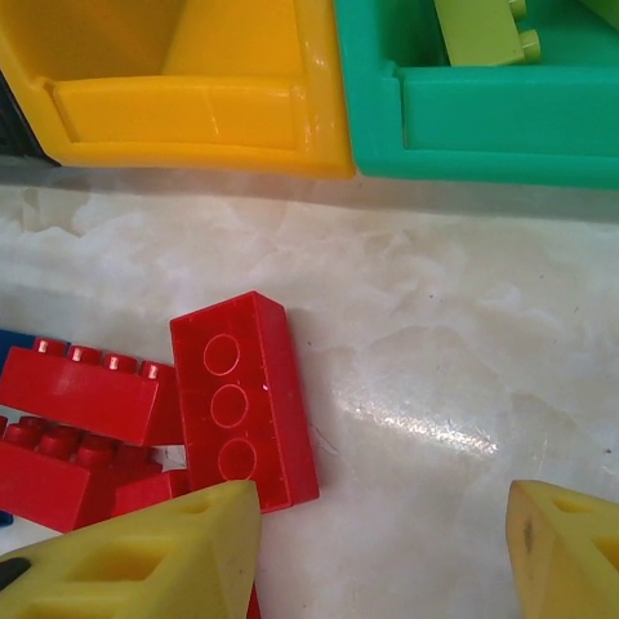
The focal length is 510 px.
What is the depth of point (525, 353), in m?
0.150
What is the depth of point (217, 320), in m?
0.157
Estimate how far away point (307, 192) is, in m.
0.185
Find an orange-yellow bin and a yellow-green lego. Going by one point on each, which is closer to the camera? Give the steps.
Orange-yellow bin: at (120, 83), depth ≈ 16.0 cm
Yellow-green lego: at (481, 38), depth ≈ 13.7 cm
Comparison: 13.7 < 16.0
Answer: yellow-green lego
